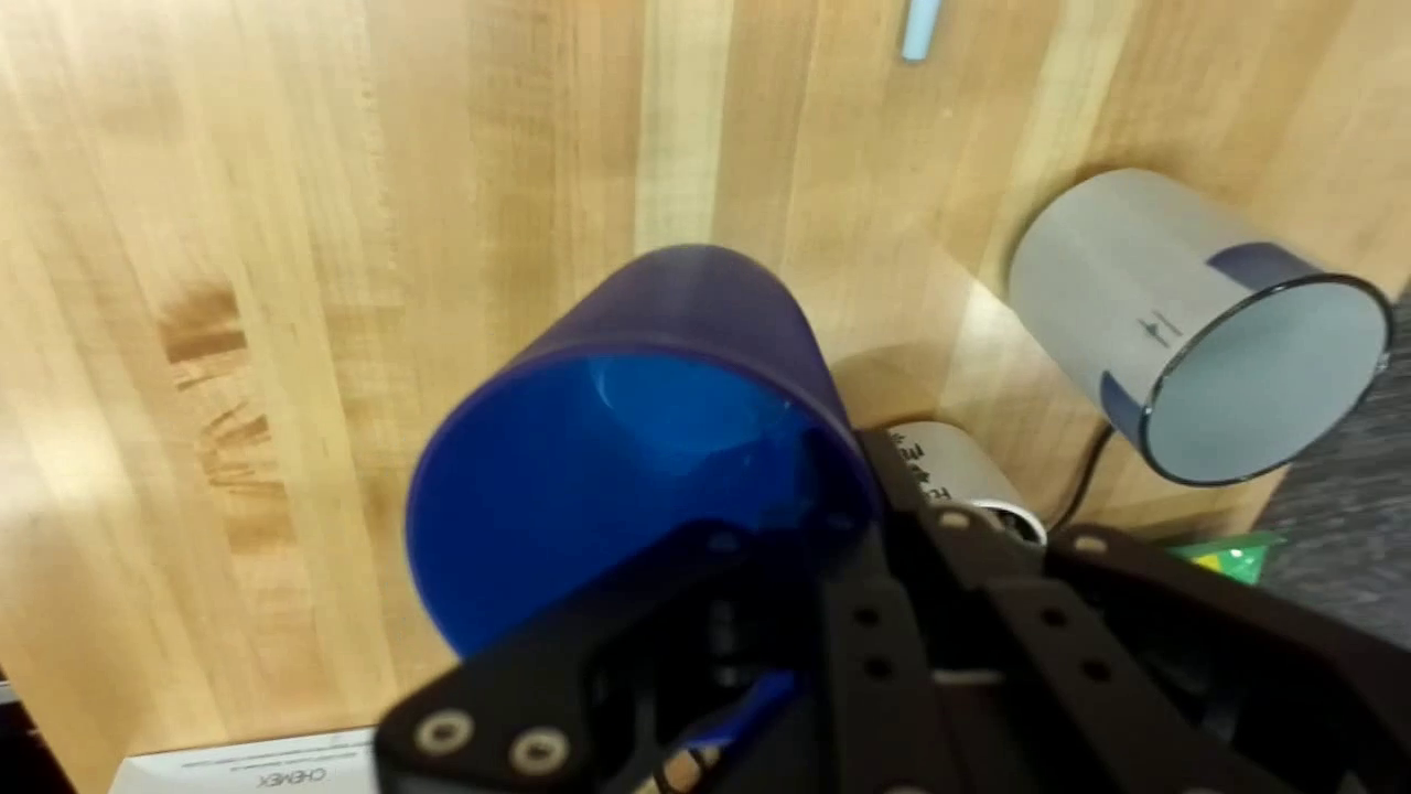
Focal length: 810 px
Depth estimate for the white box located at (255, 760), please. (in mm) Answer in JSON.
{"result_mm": 407}
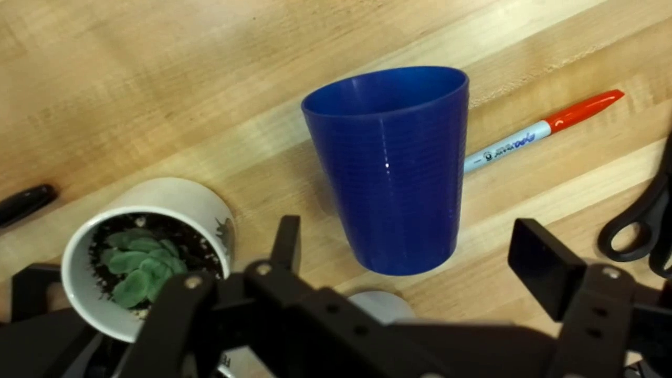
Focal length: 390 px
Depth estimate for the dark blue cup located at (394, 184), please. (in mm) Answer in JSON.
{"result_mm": 173}
